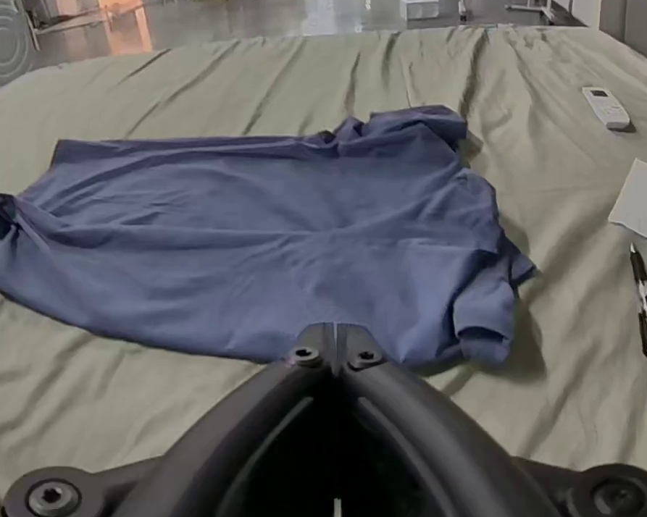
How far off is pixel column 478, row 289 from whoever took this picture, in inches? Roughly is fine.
Approx. 12 in.
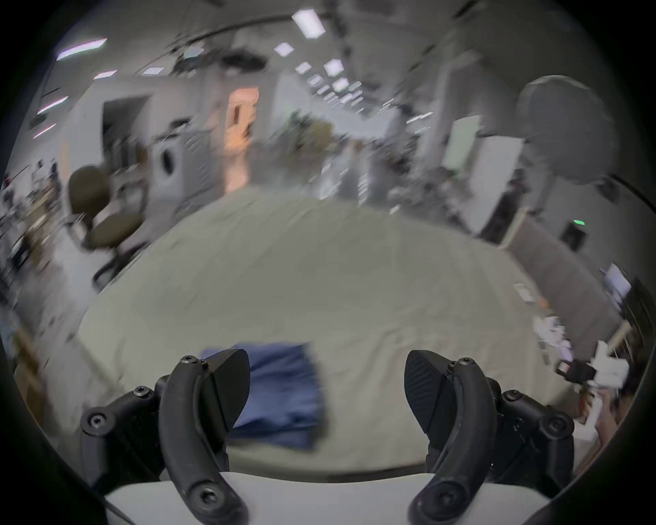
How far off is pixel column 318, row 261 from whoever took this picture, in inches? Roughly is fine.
Approx. 24 in.
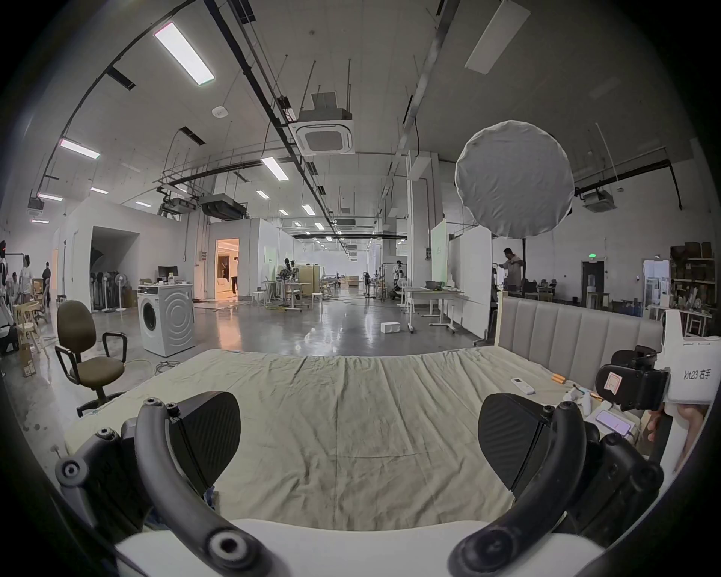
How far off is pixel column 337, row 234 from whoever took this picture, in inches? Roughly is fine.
Approx. 306 in.
